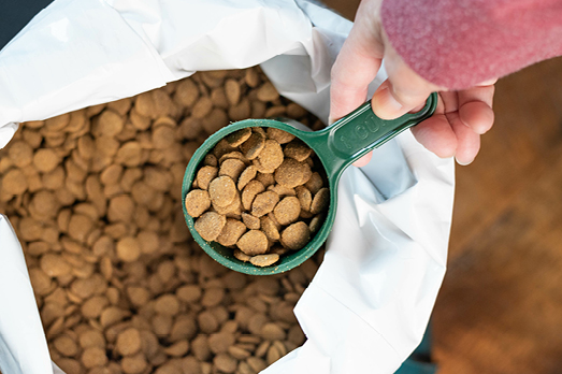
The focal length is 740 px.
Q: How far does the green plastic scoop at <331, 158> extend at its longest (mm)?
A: 155 millimeters.
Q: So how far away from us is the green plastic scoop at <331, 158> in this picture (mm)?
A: 414 millimeters.
